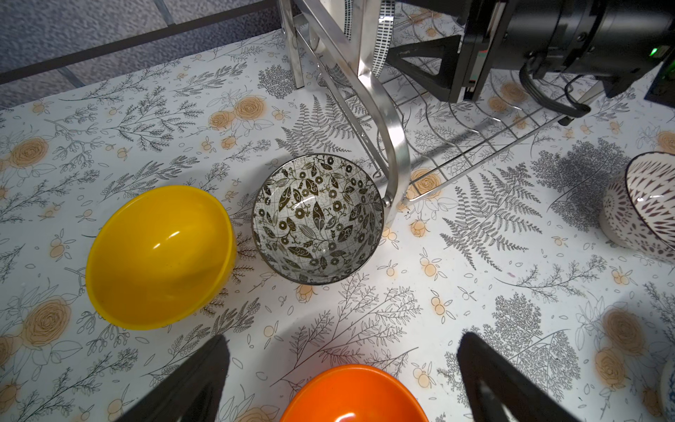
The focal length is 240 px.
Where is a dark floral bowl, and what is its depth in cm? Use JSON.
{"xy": [317, 210], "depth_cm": 26.3}
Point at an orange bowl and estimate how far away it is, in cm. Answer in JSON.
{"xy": [352, 393], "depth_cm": 19.0}
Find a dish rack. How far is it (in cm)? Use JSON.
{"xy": [479, 134], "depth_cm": 32.7}
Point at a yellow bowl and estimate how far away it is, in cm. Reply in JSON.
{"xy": [162, 254], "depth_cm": 23.1}
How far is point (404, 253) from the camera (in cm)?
26.1
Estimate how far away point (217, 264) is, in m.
0.232
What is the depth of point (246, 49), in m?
0.370
